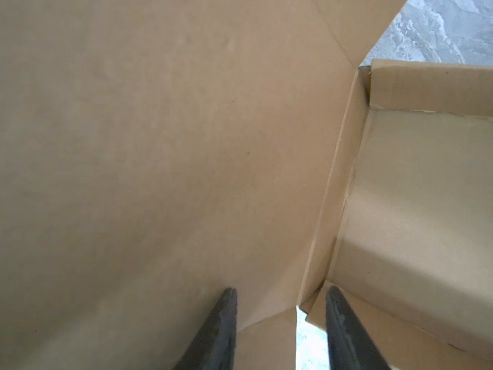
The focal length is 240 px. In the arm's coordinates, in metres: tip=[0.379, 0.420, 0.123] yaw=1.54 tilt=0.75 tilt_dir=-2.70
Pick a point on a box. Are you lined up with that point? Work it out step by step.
Box: pixel (220, 55)
Spot straight below the gripper: (323, 260)
Error right in the picture ≈ 0.000 m
Error up in the picture ≈ 0.075 m
Picture right, in the arm's axes = (cos(yaw), sin(yaw)) = (cos(1.54), sin(1.54)) = (0.031, 1.000)
Picture up, in the arm's axes = (-sin(yaw), cos(yaw)) = (-1.000, 0.031)
Move = error right × picture right + error up × picture up = 0.000 × (0.031, 1.000) + 0.075 × (-1.000, 0.031) = (-0.075, 0.002) m
Goal = tip + move = (0.379, 0.420) + (-0.075, 0.002) = (0.304, 0.422) m
Distance to move = √((-0.075)² + 0.002²) = 0.075 m
Lined up (within 0.02 m)? 0.075 ≥ 0.02, so no
